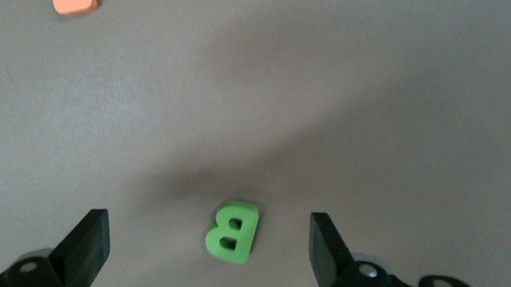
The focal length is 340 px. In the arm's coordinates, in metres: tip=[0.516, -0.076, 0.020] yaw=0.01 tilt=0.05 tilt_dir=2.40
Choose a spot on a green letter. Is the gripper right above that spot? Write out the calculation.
Green letter: pixel (229, 238)
Spot straight below the gripper: (214, 208)
Gap right in the picture ≈ 0.008 m
Gap up in the picture ≈ -0.017 m
Picture right, in the arm's axes = (cos(yaw), sin(yaw)) = (cos(0.01), sin(0.01)) = (1.000, 0.010)
Picture up, in the arm's axes = (-sin(yaw), cos(yaw)) = (-0.010, 1.000)
Move = gap right · picture right + gap up · picture up = 0.008 · (1.000, 0.010) + (-0.017) · (-0.010, 1.000) = (0.008, -0.017) m
Target = tip + move = (0.516, -0.076) + (0.008, -0.017) = (0.524, -0.093) m
Length of the move = √(0.008² + (-0.017)²) = 0.019 m
Lined up (within 0.02 m)? 0.019 < 0.02, so yes
